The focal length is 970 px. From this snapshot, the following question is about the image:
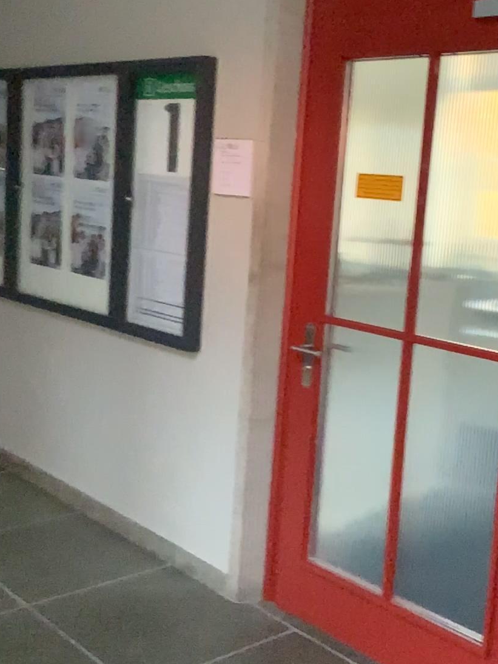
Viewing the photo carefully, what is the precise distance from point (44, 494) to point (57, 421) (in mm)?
346

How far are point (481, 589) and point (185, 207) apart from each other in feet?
5.72

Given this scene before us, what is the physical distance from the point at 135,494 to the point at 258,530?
766 millimetres

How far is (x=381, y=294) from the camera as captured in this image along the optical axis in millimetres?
4098

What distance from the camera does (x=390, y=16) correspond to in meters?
3.05

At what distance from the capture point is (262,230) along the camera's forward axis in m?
3.41

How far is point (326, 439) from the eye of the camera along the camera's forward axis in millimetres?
3582

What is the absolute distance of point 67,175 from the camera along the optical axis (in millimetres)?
4358

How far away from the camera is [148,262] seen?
3949 mm

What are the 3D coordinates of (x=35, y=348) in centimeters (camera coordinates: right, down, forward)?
(-103, 8, 466)

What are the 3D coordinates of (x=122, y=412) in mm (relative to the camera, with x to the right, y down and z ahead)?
(-548, 346, 4185)

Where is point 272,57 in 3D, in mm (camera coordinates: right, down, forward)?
(80, -949, 3317)

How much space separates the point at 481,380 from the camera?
3.20 metres

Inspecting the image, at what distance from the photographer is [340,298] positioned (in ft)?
13.7

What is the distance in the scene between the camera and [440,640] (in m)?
3.02
